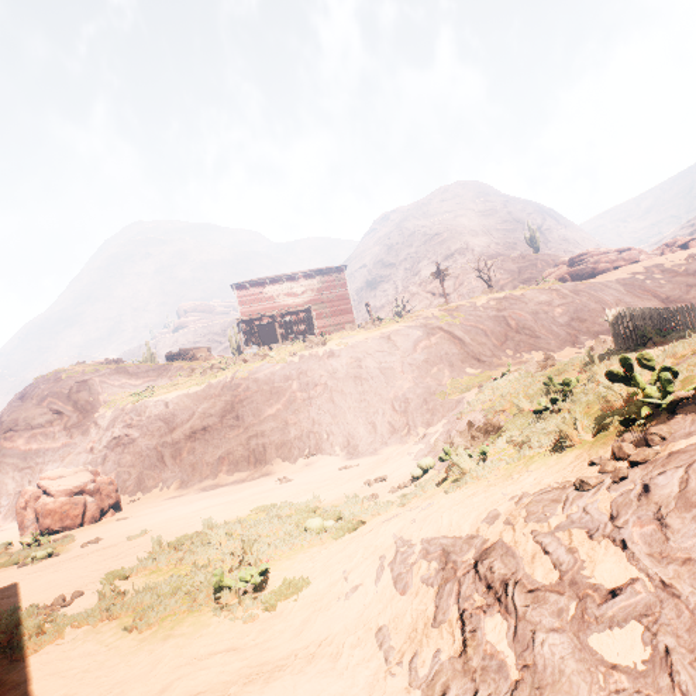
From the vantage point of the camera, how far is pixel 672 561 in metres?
2.61

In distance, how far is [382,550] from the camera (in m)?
5.14

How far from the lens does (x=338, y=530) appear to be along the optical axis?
24.4 feet

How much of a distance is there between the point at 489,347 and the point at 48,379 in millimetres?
26297

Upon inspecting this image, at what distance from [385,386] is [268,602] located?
53.6 ft

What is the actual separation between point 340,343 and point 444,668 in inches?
865

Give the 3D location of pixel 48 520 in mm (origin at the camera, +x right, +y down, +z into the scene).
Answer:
(-9701, 5611, 14496)

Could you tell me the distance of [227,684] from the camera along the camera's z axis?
12.8 ft

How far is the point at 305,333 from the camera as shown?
131 feet

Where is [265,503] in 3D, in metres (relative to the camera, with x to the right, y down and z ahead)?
(-2.20, 4.17, 11.95)

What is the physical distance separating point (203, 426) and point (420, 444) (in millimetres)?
12448

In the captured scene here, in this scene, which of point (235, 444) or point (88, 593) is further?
point (235, 444)

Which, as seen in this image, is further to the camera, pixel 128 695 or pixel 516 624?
pixel 128 695

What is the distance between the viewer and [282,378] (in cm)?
2260

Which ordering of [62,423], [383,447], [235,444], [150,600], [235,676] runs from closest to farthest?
[235,676], [150,600], [383,447], [235,444], [62,423]

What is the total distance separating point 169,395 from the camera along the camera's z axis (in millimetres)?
23531

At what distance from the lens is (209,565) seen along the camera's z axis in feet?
23.3

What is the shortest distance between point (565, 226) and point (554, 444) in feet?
262

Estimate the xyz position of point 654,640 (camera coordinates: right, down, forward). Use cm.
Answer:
(162, 154, 234)

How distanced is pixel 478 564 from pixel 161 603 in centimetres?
444

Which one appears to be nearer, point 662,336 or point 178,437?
point 662,336

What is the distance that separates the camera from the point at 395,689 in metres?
3.32

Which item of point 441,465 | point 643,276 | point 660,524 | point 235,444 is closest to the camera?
point 660,524
